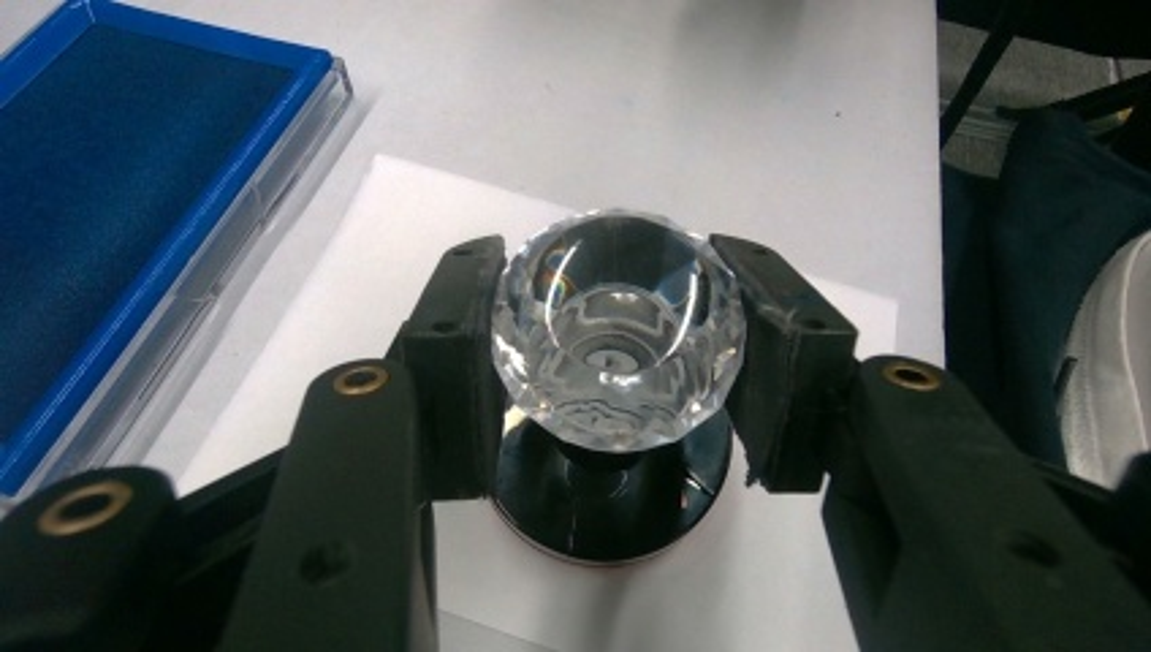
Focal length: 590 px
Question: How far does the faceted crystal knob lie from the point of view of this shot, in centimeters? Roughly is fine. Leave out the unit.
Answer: 10

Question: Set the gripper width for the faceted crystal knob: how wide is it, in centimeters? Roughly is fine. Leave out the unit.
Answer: 4

